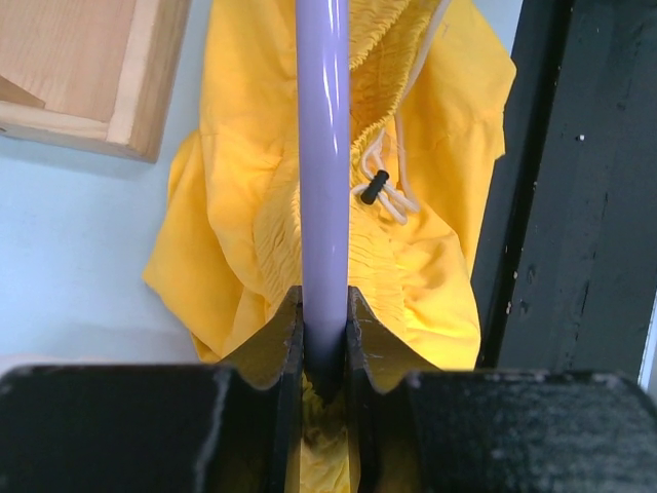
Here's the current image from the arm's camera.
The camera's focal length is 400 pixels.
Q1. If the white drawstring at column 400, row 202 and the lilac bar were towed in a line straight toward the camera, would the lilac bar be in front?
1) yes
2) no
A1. 1) yes

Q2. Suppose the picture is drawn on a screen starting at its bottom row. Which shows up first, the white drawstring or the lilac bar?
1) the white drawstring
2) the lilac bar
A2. 1) the white drawstring

